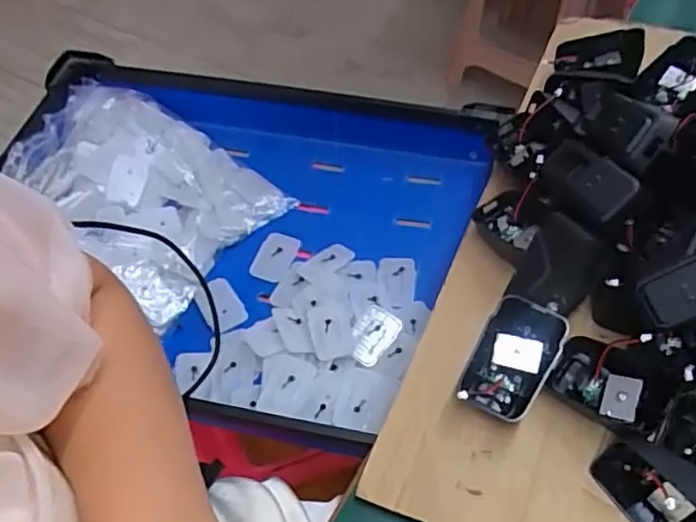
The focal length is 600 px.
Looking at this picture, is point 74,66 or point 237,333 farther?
point 74,66

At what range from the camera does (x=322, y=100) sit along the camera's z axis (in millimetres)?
841

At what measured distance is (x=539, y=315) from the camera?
1.166ft

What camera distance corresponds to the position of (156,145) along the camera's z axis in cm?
82.7

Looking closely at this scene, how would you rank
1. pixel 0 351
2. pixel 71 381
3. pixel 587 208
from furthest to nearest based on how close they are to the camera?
pixel 587 208, pixel 71 381, pixel 0 351

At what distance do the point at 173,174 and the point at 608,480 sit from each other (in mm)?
668

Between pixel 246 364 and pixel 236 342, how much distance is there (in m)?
0.030

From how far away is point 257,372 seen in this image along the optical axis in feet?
2.181

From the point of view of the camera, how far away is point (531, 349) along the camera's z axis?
356 mm

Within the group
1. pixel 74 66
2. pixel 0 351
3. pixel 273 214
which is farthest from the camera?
pixel 74 66

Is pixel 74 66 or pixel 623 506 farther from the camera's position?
pixel 74 66

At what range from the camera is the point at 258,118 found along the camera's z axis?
0.891 metres

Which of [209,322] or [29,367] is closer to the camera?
[29,367]

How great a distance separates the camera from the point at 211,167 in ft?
2.738

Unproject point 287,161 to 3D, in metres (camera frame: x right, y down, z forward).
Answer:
(-0.081, -0.134, 0.873)

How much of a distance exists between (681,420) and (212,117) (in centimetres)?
75.0

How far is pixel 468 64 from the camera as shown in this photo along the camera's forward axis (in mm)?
1600

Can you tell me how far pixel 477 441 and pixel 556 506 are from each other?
2.21 inches

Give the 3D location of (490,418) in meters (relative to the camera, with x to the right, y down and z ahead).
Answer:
(0.087, 0.096, 0.351)

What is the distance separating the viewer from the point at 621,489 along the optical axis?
0.323 meters

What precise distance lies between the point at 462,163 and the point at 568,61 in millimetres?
325

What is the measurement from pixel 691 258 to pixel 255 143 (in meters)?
0.702

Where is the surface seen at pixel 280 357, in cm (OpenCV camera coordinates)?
(-7.2, 10.9, 66.3)
